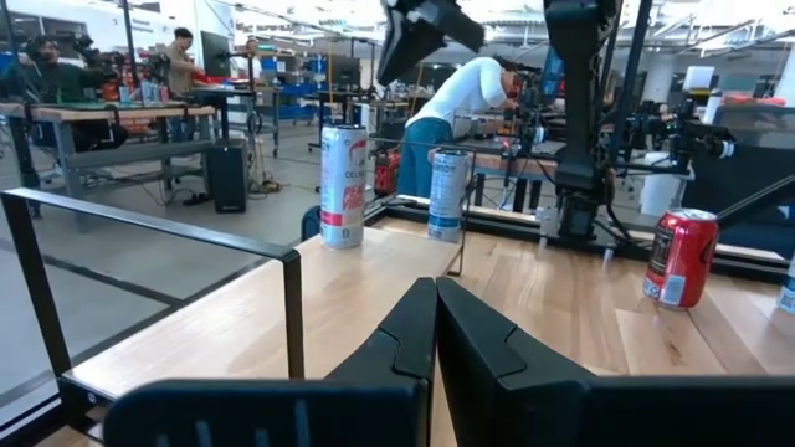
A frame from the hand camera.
Do we move right or left to line up with the white can seen at (343, 140)? Answer: left
The white can seen at (343, 140): how far in front of the fingers, along the direction the hand points? Roughly is fine. Answer: ~40 cm
